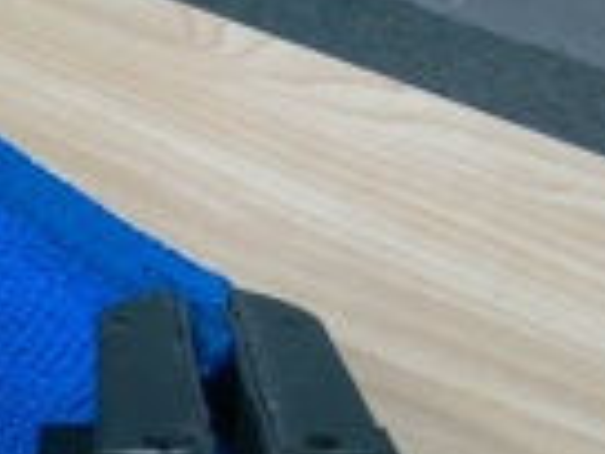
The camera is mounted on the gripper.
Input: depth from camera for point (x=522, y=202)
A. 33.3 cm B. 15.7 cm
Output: A
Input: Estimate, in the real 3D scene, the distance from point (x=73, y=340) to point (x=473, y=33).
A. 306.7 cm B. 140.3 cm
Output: B
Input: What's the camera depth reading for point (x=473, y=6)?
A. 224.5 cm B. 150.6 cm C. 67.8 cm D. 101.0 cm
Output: B
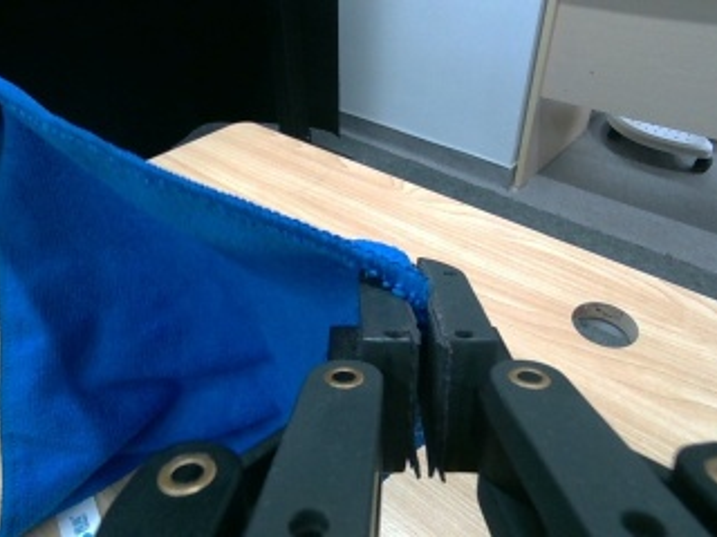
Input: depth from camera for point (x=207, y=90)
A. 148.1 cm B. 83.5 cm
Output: A
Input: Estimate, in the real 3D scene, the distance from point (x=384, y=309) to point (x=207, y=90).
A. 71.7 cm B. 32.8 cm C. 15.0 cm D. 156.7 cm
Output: D
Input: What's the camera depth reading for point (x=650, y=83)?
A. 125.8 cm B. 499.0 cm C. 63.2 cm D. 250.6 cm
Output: A
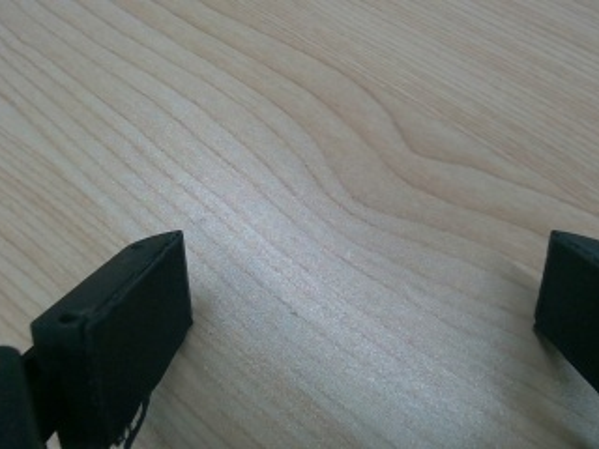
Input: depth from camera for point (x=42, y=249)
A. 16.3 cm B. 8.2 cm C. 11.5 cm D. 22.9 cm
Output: C
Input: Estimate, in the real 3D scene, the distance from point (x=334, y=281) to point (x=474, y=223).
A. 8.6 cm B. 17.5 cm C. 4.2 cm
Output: C
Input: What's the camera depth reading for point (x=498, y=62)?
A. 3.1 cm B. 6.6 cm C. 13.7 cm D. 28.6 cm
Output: C
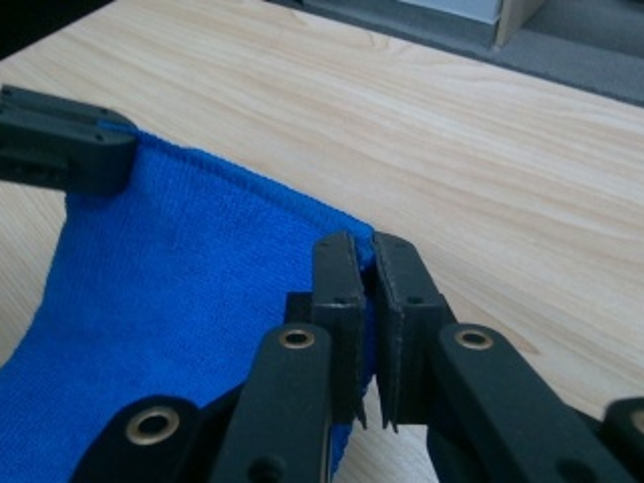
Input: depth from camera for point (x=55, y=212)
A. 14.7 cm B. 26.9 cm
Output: B
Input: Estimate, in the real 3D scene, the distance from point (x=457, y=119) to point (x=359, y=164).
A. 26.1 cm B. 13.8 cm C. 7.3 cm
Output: C
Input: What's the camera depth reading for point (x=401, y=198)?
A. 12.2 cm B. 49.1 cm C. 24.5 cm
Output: C
